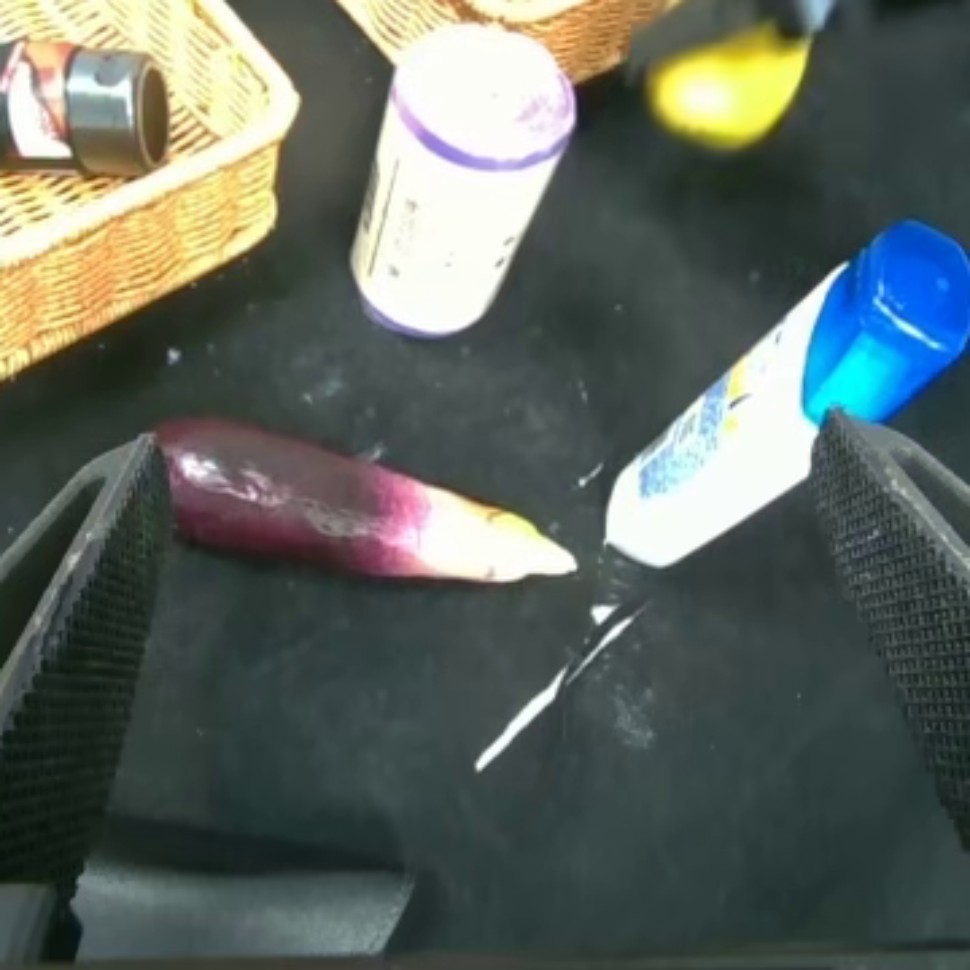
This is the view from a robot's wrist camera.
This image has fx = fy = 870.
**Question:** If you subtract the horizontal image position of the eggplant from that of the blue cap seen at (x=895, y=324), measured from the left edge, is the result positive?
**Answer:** yes

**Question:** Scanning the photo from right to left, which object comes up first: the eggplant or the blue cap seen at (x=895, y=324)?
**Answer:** the blue cap

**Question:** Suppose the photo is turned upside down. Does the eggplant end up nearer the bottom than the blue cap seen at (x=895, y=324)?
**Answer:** no

